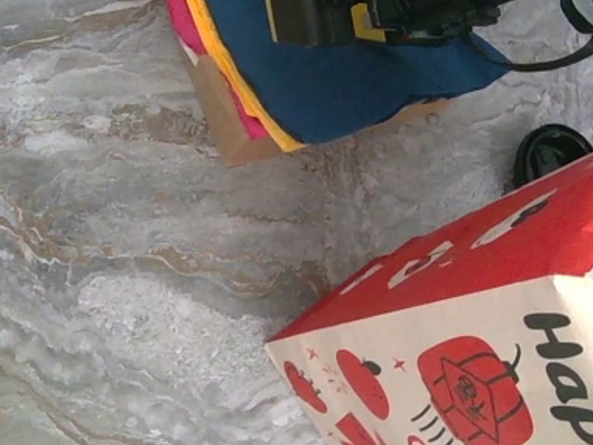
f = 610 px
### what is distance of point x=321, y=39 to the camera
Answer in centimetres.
35.1 centimetres.

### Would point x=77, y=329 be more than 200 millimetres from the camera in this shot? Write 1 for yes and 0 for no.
1

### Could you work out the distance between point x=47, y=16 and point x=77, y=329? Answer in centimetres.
21.5 centimetres.

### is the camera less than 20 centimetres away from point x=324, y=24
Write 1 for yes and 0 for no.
0

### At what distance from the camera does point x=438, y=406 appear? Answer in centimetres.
25.3 centimetres.

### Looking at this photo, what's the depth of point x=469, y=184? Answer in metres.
0.501 metres.

